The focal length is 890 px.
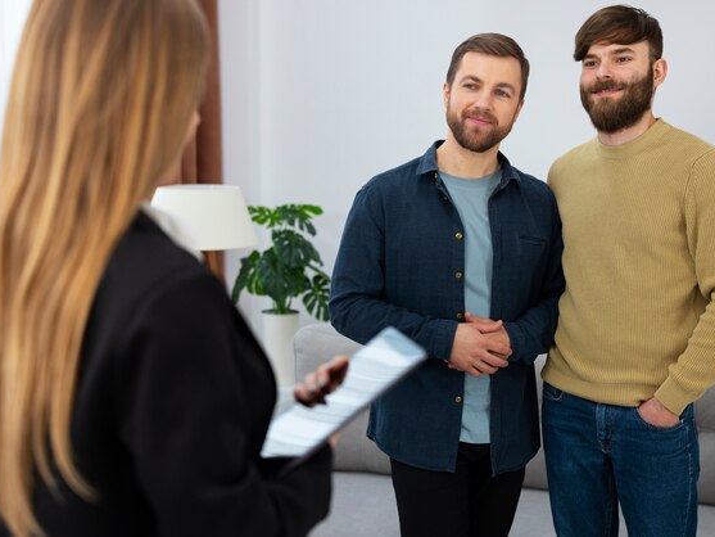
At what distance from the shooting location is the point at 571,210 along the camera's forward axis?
219 centimetres

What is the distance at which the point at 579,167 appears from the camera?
87.7 inches

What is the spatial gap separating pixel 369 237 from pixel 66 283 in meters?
1.28

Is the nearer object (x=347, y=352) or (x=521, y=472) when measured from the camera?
(x=521, y=472)

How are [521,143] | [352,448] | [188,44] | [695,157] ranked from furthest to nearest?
[521,143]
[352,448]
[695,157]
[188,44]

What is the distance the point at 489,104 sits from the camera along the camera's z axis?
2.13 m

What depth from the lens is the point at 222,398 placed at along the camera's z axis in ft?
3.06

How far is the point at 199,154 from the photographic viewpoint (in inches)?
177

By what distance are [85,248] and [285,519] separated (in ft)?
1.25

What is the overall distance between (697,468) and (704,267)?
48cm

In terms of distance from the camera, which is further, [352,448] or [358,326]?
[352,448]

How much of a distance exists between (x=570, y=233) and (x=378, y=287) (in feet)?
1.60

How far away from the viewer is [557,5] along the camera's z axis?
3.90 metres

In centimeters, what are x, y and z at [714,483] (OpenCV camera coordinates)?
(115, 69, 286)

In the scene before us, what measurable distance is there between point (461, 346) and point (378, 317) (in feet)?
0.70

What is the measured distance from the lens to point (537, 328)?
83.2 inches

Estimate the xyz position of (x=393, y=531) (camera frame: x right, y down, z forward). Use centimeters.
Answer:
(11, 81, 276)

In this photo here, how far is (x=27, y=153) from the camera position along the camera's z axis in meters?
0.94

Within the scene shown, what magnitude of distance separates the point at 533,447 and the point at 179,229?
1336 millimetres

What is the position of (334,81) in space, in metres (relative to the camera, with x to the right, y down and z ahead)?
(-0.11, -0.92, 4.42)

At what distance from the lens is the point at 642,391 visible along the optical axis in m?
2.06

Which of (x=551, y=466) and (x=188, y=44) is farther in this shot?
(x=551, y=466)

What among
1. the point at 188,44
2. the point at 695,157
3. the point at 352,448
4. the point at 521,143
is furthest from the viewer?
the point at 521,143
